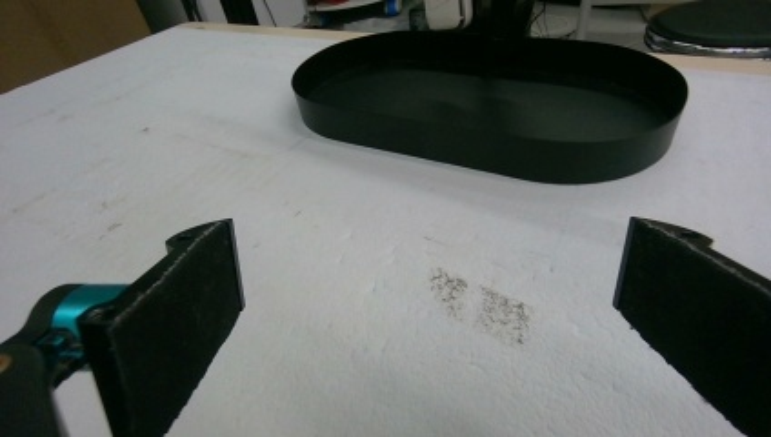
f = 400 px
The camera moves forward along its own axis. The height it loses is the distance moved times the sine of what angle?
About 41°
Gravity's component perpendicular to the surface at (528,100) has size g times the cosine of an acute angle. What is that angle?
About 2°
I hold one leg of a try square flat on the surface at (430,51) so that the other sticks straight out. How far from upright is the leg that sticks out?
About 85°
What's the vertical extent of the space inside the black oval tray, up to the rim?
About 2.7 cm
